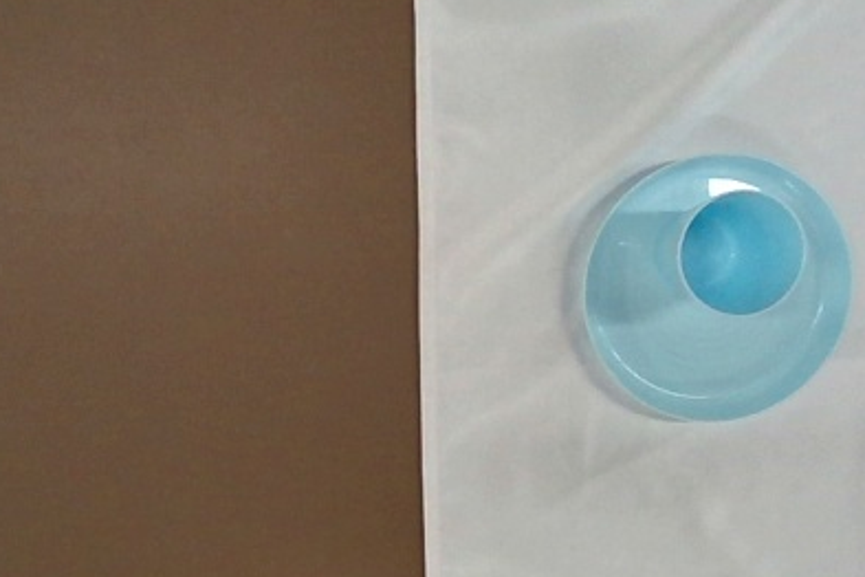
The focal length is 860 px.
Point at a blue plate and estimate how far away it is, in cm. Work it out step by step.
Location: (696, 362)
Opposite edges: (586, 288), (850, 288)
Apparent size = 850 - 586 = 264 px
True size ≈ 18.6 cm
Depth = focal length × true size / apparent size = 860 × 18.6 / 264 = 60.6 cm
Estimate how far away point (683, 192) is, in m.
0.588
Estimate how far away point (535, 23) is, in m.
0.576
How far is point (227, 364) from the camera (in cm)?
61.9
